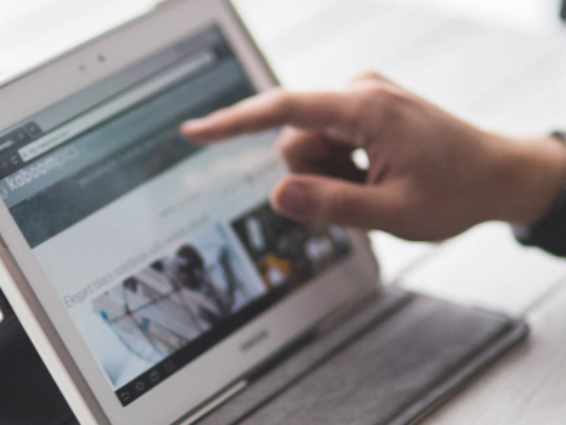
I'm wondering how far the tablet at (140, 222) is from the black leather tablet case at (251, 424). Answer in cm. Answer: 10.2 cm.
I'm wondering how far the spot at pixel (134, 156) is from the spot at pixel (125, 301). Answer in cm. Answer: 7.2 cm.
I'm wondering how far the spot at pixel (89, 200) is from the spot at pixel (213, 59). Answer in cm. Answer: 11.8 cm.
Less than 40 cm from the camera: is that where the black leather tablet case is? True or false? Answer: False.
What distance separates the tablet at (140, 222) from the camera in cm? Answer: 76.8 cm.
